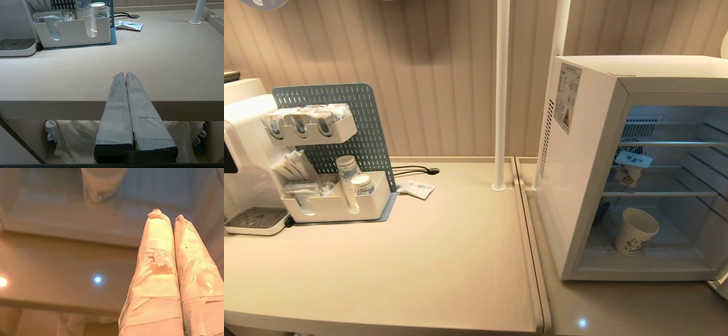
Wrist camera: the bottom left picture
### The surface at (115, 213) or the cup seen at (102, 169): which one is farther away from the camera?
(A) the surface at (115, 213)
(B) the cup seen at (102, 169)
(A)

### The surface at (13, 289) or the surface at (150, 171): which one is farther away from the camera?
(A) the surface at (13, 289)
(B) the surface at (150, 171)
(B)

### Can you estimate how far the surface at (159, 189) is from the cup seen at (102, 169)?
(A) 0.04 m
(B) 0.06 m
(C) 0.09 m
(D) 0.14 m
(D)

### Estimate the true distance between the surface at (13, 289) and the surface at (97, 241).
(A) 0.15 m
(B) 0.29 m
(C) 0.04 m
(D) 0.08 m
(A)

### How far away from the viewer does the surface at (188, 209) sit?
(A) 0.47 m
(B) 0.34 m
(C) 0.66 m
(A)

